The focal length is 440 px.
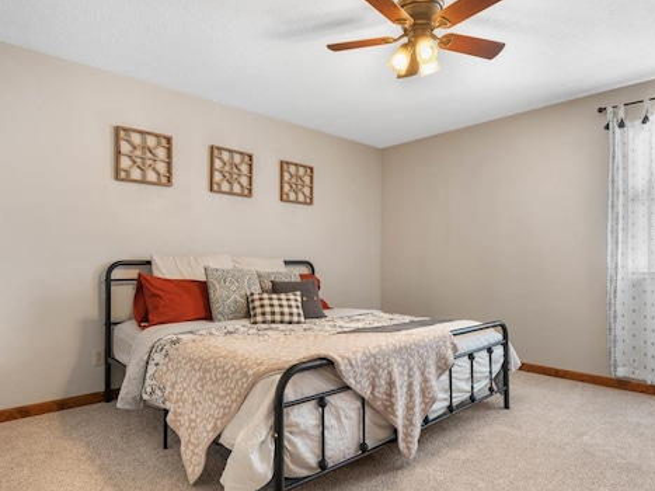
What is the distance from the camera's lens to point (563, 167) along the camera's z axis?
12.8 feet

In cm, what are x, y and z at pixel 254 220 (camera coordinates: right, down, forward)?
(-69, -23, 423)

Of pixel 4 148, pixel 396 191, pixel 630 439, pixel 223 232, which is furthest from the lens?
pixel 396 191

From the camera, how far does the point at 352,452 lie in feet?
6.41

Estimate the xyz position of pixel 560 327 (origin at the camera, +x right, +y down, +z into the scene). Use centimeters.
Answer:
(209, 74, 387)

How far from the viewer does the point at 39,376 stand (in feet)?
9.88

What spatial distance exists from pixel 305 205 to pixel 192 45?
6.58 ft

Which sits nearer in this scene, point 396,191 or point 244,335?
point 244,335

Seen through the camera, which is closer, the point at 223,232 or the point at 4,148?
the point at 4,148

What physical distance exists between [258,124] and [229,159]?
1.68ft

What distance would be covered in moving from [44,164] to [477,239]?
377 cm

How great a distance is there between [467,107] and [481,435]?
2.85 metres

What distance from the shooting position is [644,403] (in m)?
3.11

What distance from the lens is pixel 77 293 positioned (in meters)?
3.19

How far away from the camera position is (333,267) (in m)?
4.90

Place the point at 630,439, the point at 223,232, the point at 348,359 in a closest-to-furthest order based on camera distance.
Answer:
the point at 348,359, the point at 630,439, the point at 223,232

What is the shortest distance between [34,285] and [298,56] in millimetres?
2379

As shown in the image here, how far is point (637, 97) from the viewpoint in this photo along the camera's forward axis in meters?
3.51

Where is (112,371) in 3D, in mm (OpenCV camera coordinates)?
(-1612, 947, 3307)

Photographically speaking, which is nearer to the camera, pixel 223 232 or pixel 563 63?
pixel 563 63

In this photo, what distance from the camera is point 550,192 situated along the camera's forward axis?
3.98 m

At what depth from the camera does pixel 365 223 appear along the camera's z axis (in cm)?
528

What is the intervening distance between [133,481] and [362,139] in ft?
13.4
